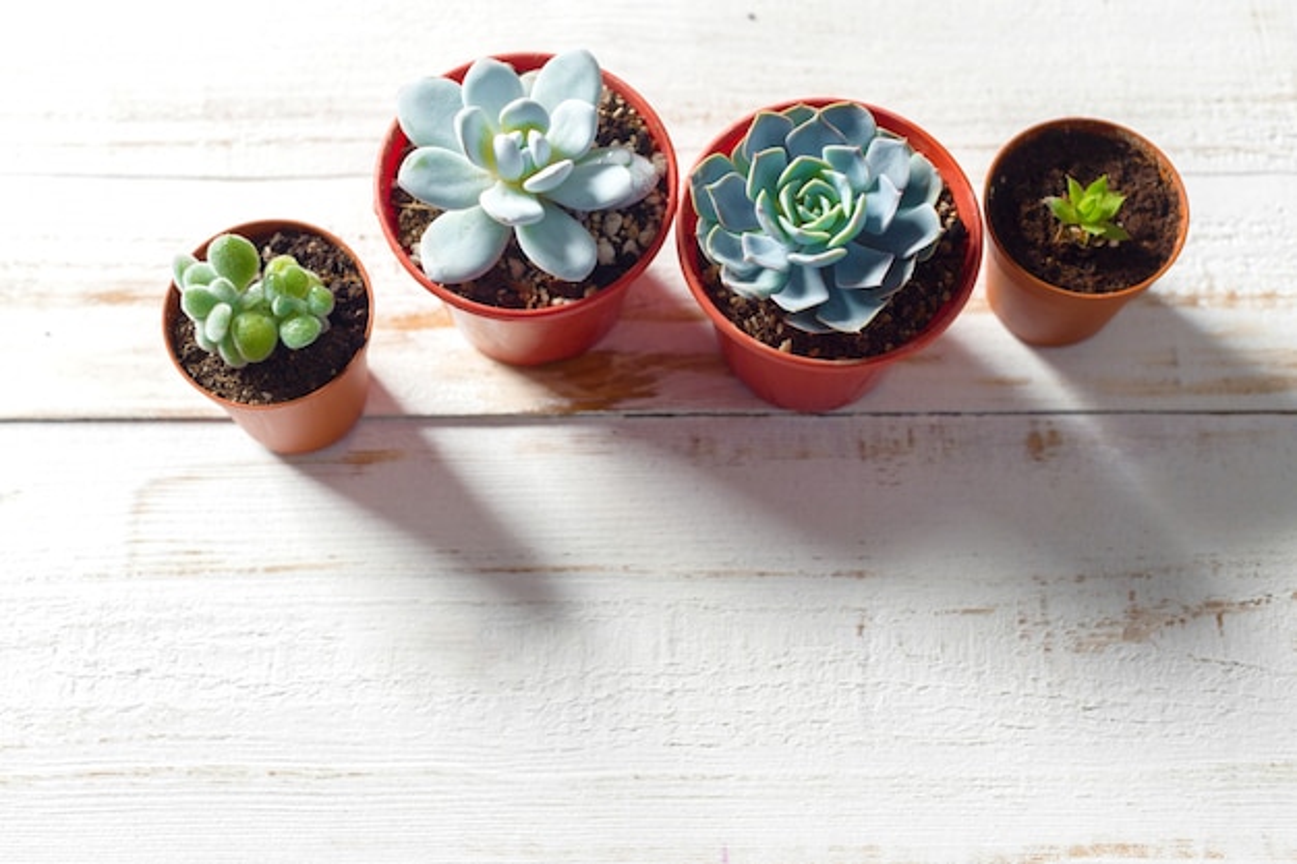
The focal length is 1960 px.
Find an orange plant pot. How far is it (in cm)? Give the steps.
Position in the image: (529, 324)
Opposite edges: (529, 365), (533, 54)
Span in pixels = √((533 - 529)² + (365 - 54)²) = 311 px
Actual span ≈ 9.7 cm
Distance from the camera = focal length × actual span / span in pixels = 1960 × 9.7 / 311 = 61.1 cm
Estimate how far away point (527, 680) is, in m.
0.618
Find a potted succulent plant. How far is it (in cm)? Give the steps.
Position in the image: (525, 199)
Opposite edges: (496, 59), (562, 357)
Span in pixels = √((562 - 496)² + (357 - 59)²) = 305 px
Actual span ≈ 8.9 cm
Distance from the camera = focal length × actual span / span in pixels = 1960 × 8.9 / 305 = 57.2 cm
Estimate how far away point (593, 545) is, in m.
0.631
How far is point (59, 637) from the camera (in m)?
0.620
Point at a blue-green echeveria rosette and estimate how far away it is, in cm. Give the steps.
Position in the image: (514, 166)
Opposite edges: (398, 170), (653, 164)
Span in pixels = √((653 - 398)² + (170 - 164)²) = 255 px
Actual span ≈ 7.4 cm
Distance from the camera = focal length × actual span / span in pixels = 1960 × 7.4 / 255 = 56.9 cm
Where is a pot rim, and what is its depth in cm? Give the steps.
Position in the image: (550, 311)
Opposite edges: (380, 222), (678, 175)
Span in pixels = √((678 - 380)² + (222 - 175)²) = 302 px
Actual span ≈ 9.3 cm
Distance from the camera = focal length × actual span / span in pixels = 1960 × 9.3 / 302 = 60.4 cm
